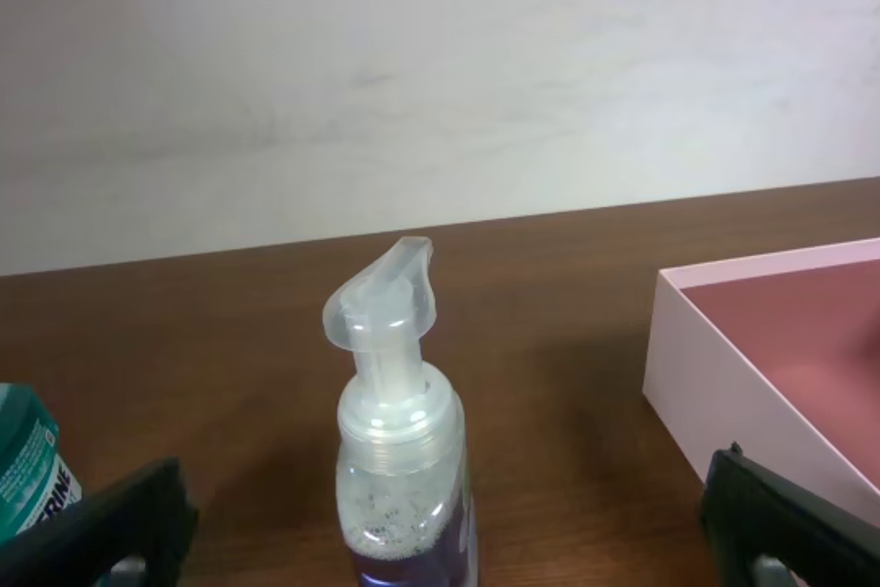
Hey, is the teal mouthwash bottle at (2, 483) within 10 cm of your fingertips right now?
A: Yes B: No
B
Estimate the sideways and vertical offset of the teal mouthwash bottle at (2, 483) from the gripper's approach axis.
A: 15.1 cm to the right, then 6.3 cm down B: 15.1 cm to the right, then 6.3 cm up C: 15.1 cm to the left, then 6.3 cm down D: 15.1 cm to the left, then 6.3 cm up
C
